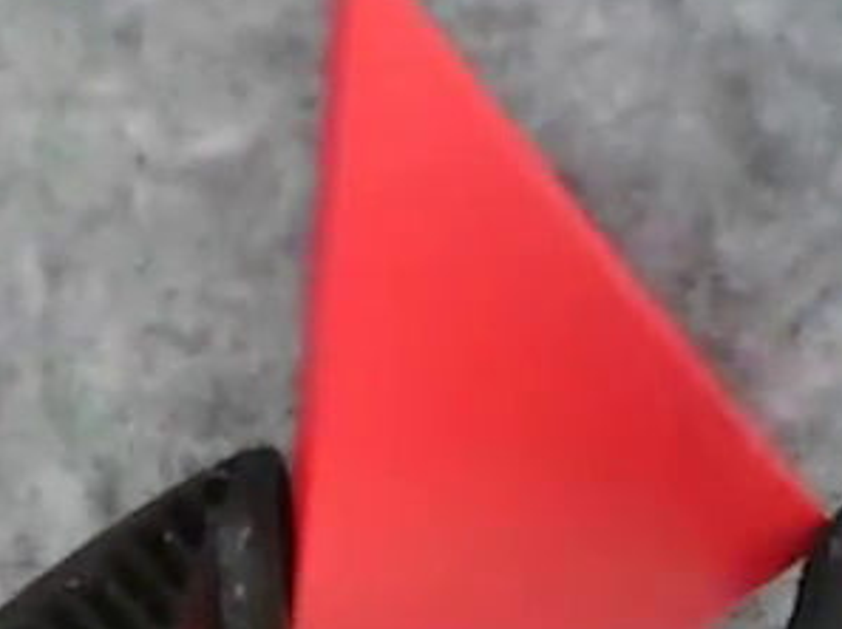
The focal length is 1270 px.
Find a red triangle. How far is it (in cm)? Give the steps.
Pixel: (537, 485)
Edge pixels: (300, 435), (792, 476)
Size in the image = √((792 - 300)² + (476 - 435)²) = 494 px
Actual size ≈ 4.3 cm
Distance = focal length · actual size / size in the image = 1270 · 4.3 / 494 = 11.1 cm
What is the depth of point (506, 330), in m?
0.10
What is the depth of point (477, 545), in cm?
11.1
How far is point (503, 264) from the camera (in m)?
0.10
